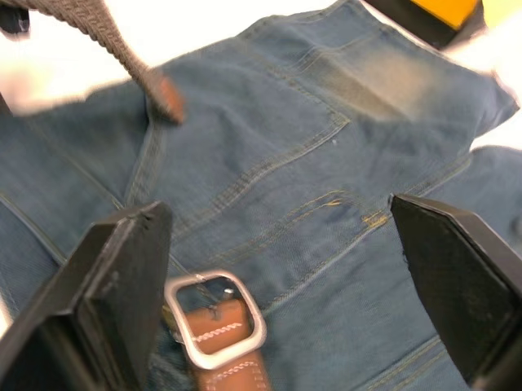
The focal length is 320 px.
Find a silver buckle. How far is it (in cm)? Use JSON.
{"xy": [207, 362], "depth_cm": 14.8}
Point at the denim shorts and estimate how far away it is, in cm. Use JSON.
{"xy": [321, 114], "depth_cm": 29.9}
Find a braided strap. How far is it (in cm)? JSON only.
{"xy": [87, 15], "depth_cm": 15.5}
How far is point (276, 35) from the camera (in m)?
0.335
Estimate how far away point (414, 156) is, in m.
0.291
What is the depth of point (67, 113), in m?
0.227
